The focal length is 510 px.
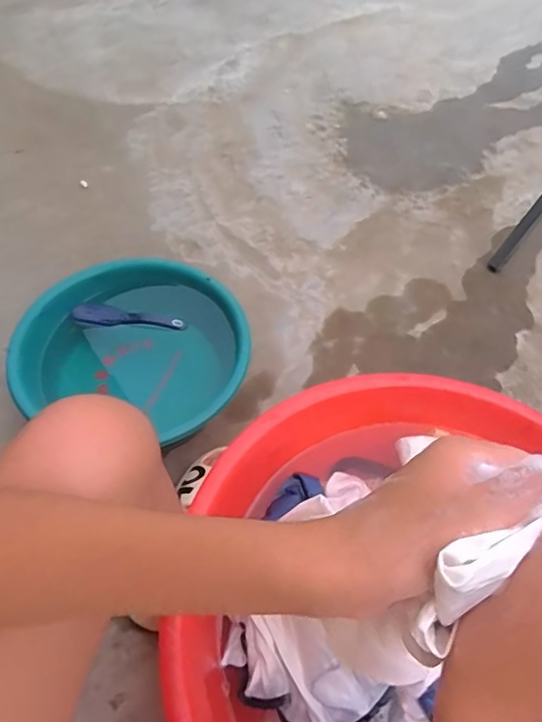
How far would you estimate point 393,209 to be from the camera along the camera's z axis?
45.92 inches

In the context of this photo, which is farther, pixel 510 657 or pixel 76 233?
pixel 76 233

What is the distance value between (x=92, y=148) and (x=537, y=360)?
1141 mm

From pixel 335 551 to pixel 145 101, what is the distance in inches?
58.28

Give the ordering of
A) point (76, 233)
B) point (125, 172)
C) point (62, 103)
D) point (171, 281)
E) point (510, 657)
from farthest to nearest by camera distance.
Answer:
1. point (62, 103)
2. point (125, 172)
3. point (76, 233)
4. point (171, 281)
5. point (510, 657)

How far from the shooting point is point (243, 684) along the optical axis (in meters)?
0.577

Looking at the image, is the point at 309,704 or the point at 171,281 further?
the point at 171,281

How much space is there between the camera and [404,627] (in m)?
0.277

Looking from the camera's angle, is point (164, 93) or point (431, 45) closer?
point (164, 93)

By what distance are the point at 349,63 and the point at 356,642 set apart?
1.616m

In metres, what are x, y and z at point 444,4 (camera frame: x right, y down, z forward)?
(0.606, -1.244, 1.767)

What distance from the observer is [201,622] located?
606mm

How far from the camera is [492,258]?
1077 mm

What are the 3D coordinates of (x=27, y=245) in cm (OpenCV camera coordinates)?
(-52.3, -24.9, 108.6)

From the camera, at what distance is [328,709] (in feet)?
1.815

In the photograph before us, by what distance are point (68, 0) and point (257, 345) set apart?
59.75 inches

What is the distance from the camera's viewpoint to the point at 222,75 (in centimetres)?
146.7

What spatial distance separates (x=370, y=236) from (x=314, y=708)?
885mm

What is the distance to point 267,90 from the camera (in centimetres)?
141.1

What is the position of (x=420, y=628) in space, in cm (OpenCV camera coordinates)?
(5.9, 10.6, 20.1)

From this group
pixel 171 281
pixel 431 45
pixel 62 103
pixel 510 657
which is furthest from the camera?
pixel 431 45

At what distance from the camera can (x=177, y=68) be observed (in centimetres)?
147.9

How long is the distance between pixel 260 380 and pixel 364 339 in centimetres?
21.3
